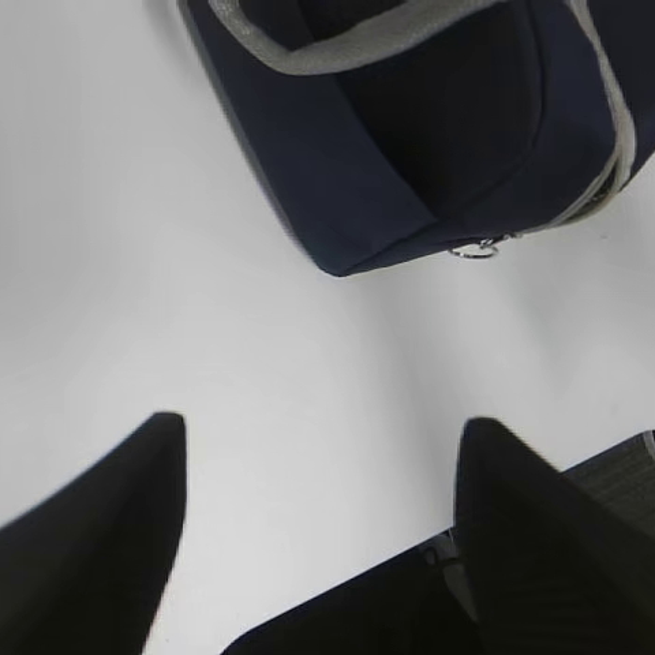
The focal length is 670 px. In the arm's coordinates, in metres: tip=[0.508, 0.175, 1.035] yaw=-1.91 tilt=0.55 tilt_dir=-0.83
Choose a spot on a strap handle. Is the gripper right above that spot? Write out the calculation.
Strap handle: at (318, 53)
Spot straight below the gripper: (187, 411)
Error right in the image ~ 0.031 m
Error up in the image ~ 0.143 m
Image right, in the arm's axes = (cos(yaw), sin(yaw)) = (cos(-1.91), sin(-1.91)) = (-0.333, -0.943)
Image up, in the arm's axes = (-sin(yaw), cos(yaw)) = (0.943, -0.333)
Move = error right * image right + error up * image up = 0.031 * (-0.333, -0.943) + 0.143 * (0.943, -0.333) = (0.125, -0.077) m
New position = tip + move = (0.508, 0.175) + (0.125, -0.077) = (0.633, 0.098) m
Length of the move = sqrt(0.125**2 + (-0.077)**2) = 0.147 m
Lined up (within 0.02 m)? 0.147 >= 0.02, so no
